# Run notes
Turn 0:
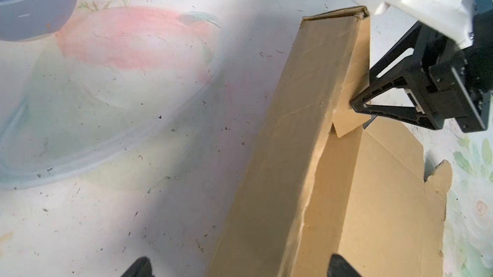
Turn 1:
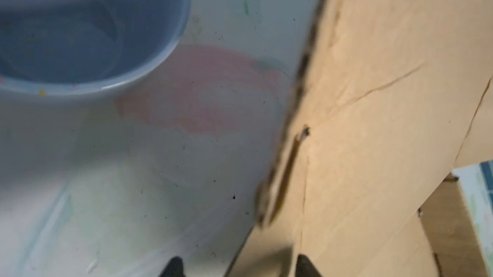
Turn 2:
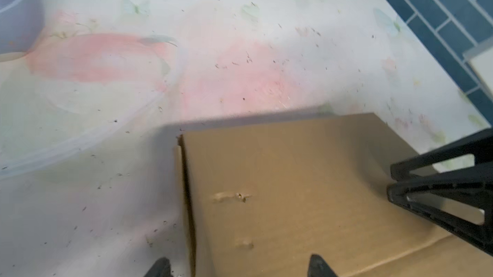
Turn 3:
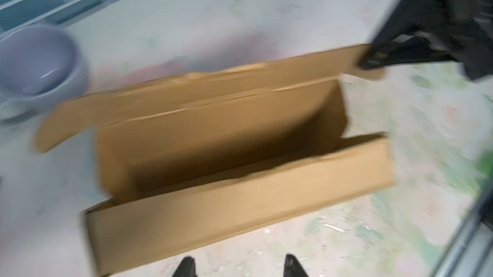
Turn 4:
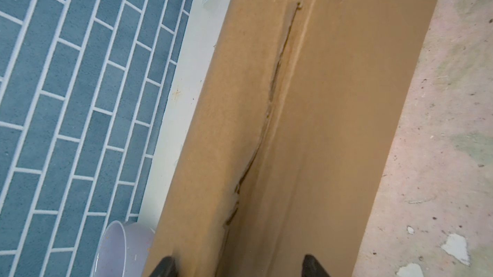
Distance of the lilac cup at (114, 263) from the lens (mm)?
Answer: About 380 millimetres.
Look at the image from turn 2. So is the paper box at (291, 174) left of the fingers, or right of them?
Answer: Right.
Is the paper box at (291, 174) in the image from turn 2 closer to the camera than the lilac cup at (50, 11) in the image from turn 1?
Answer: Nope.
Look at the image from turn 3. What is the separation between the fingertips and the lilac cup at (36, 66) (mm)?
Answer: About 432 millimetres.
